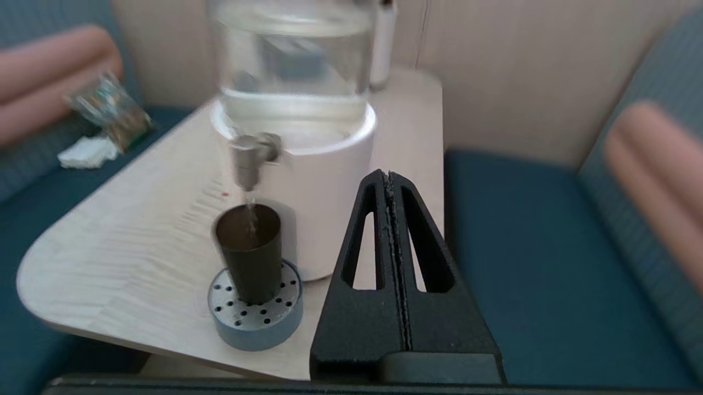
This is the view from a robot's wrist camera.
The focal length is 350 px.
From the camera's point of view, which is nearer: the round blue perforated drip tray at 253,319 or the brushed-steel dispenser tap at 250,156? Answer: The brushed-steel dispenser tap.
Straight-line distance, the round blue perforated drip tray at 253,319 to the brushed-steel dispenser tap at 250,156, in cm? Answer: ~21.3 centimeters.
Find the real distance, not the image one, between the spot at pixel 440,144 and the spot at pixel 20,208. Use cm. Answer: ~118.8 centimeters.
